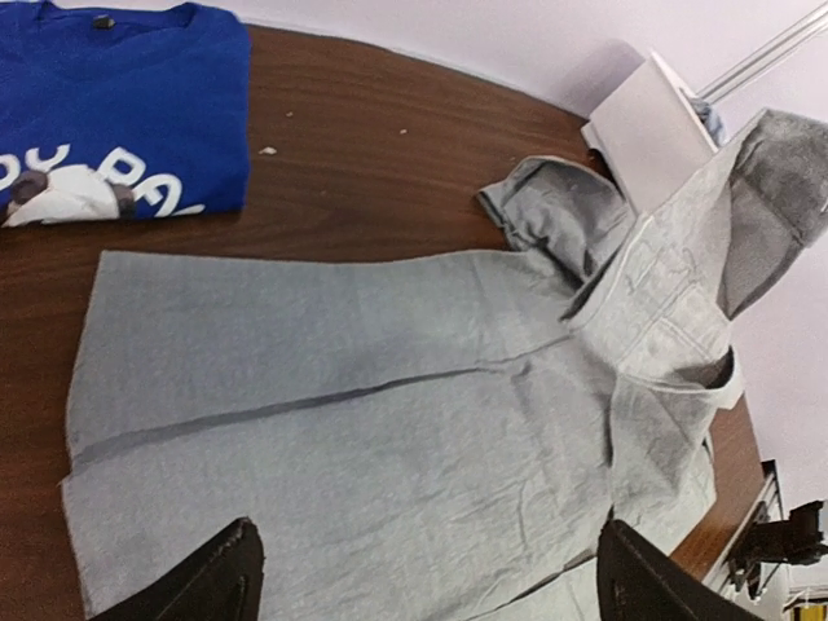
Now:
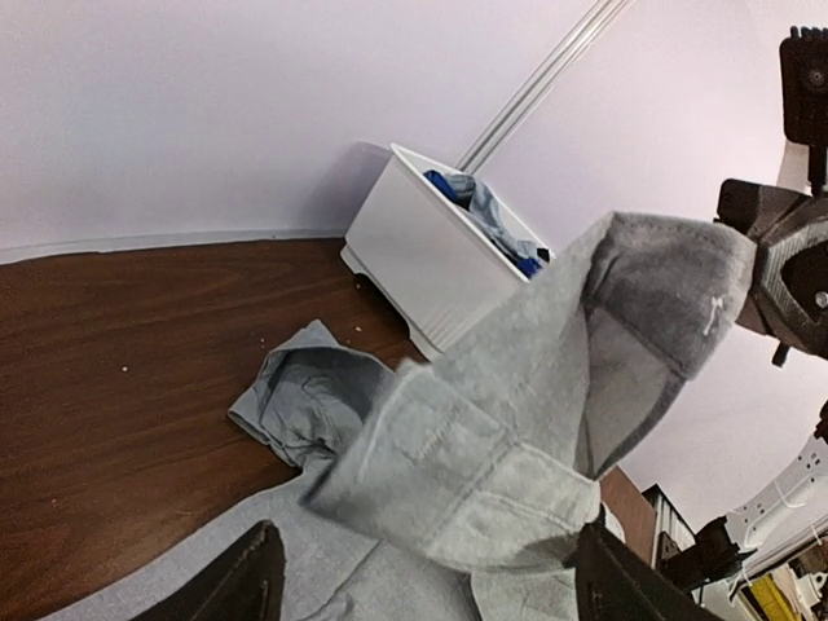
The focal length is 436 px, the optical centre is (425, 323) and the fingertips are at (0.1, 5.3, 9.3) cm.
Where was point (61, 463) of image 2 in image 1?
[336, 171]
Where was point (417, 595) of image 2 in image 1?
[575, 392]
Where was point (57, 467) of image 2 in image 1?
[332, 172]
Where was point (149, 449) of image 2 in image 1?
[409, 189]
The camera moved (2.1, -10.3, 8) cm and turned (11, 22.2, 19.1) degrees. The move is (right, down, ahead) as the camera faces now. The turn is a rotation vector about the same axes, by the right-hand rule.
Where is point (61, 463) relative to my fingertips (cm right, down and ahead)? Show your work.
Same point in image 1: (336, 171)
Lens distortion: too large to triangulate
Estimated depth ≈ 20.5 cm
Right of the camera ≈ -23.7 cm
Down from the camera ≈ 9.1 cm
From the fingertips = (right, down, depth) - fingertips = (-23.7, 9.1, 20.5) - (0.1, 5.3, 9.3) = (-23.8, 3.8, 11.2) cm
Between the fingers? no
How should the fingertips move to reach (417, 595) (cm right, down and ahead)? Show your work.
Same point in image 1: (575, 392)
Lens distortion: too large to triangulate
Estimated depth ≈ 30.2 cm
Right of the camera ≈ -0.7 cm
Down from the camera ≈ 21.7 cm
From the fingertips = (right, down, depth) - fingertips = (-0.7, 21.7, 30.2) - (0.1, 5.3, 9.3) = (-0.8, 16.4, 20.9) cm
Between the fingers? no
